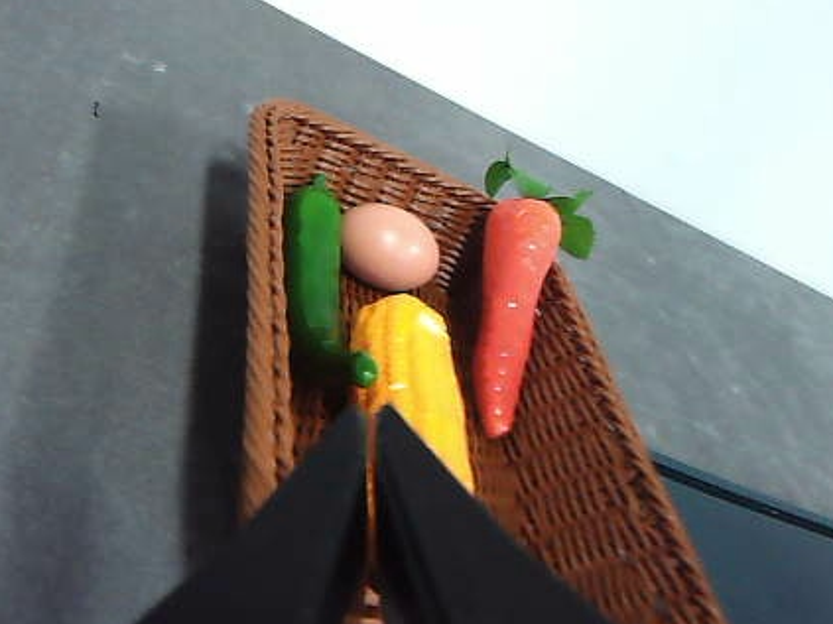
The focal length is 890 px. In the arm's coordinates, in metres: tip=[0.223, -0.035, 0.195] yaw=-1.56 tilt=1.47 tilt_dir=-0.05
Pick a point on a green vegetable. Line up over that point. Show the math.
Green vegetable: at (314, 262)
Spot straight below the gripper: below the picture
Gap right in the picture ≈ 0.040 m
Gap up in the picture ≈ 0.269 m
Picture right, in the arm's axes = (cos(yaw), sin(yaw)) = (cos(-1.56), sin(-1.56)) = (0.011, -1.000)
Picture up, in the arm's axes = (-sin(yaw), cos(yaw)) = (1.000, 0.011)
Move = gap right × picture right + gap up × picture up = 0.040 × (0.011, -1.000) + 0.269 × (1.000, 0.011) = (0.269, -0.037) m
Goal = tip + move = (0.223, -0.035) + (0.269, -0.037) = (0.492, -0.072) m
Distance to move = √(0.269² + (-0.037)²) = 0.272 m
Lined up already (within 0.02 m)? 0.272 ≥ 0.02, so no
